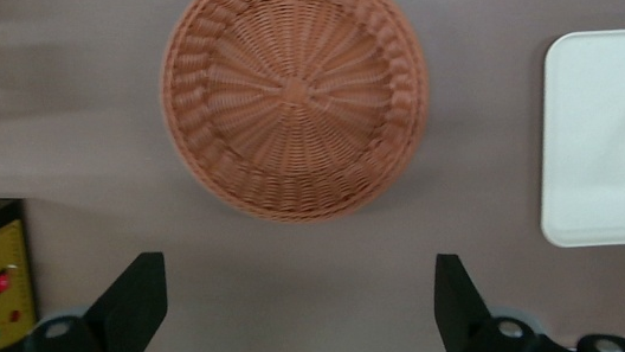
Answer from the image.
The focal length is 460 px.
Looking through the wrist camera, do I go up or down to face the reddish-brown wicker basket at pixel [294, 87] head-on? Tell me briefly.
It's up.
tcp to the reddish-brown wicker basket along the approach axis, how far
No need to be exact. Tell me briefly.
Looks like 39 cm.
The reddish-brown wicker basket - right of the hand or not?
No
